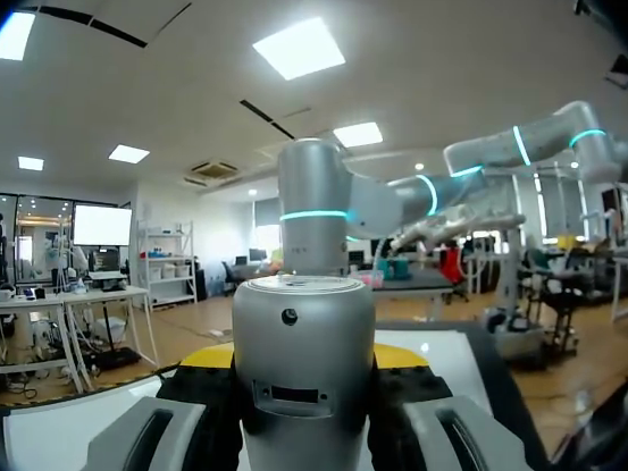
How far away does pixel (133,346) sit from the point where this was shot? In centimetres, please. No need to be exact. ~191 cm
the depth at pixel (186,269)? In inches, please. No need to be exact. ~180 in
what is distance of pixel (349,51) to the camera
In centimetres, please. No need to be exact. ~160 cm
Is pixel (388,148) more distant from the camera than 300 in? no
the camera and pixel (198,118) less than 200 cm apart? no
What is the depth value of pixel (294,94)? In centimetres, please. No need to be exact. ~223 cm
